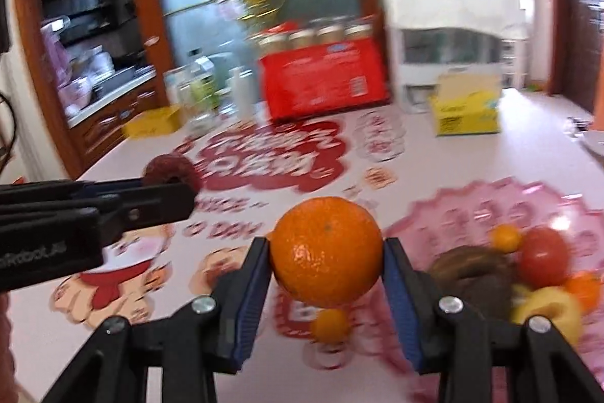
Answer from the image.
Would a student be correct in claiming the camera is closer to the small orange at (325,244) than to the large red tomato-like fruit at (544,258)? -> yes
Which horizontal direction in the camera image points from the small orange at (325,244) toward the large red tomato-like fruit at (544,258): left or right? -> right
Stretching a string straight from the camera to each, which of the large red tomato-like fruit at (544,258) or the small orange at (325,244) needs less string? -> the small orange
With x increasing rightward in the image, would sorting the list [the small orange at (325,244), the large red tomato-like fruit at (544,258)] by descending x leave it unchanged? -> no
